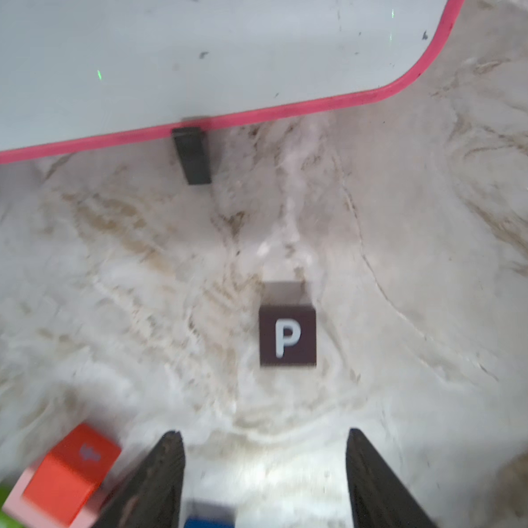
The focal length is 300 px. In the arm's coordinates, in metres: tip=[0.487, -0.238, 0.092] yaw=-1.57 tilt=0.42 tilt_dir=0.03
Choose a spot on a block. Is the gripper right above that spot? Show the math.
Block: at (287, 322)
Where the gripper would land: (267, 363)
Offset right in the image ≈ 0.010 m
Offset up in the image ≈ 0.025 m
Image right, in the arm's axes = (cos(yaw), sin(yaw)) = (cos(-1.57), sin(-1.57)) = (0.001, -1.000)
Image up, in the arm's axes = (-sin(yaw), cos(yaw)) = (1.000, 0.001)
Move = offset right × image right + offset up × image up = 0.010 × (0.001, -1.000) + 0.025 × (1.000, 0.001) = (0.025, -0.010) m
Target = tip + move = (0.487, -0.238) + (0.025, -0.010) = (0.512, -0.248) m
Distance to move = √(0.025² + (-0.010)²) = 0.027 m
Lined up (within 0.02 m)? 0.027 ≥ 0.02, so no
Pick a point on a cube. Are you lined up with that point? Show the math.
Cube: at (72, 471)
Where the gripper would land: (267, 363)
Offset right in the image ≈ -0.099 m
Offset up in the image ≈ -0.045 m
Image right, in the arm's axes = (cos(yaw), sin(yaw)) = (cos(-1.57), sin(-1.57)) = (0.001, -1.000)
Image up, in the arm's axes = (-sin(yaw), cos(yaw)) = (1.000, 0.001)
Move = offset right × image right + offset up × image up = -0.099 × (0.001, -1.000) + (-0.045) × (1.000, 0.001) = (-0.045, 0.099) m
Target = tip + move = (0.487, -0.238) + (-0.045, 0.099) = (0.442, -0.139) m
Distance to move = √((-0.045)² + 0.099²) = 0.109 m
Lined up (within 0.02 m)? 0.109 ≥ 0.02, so no
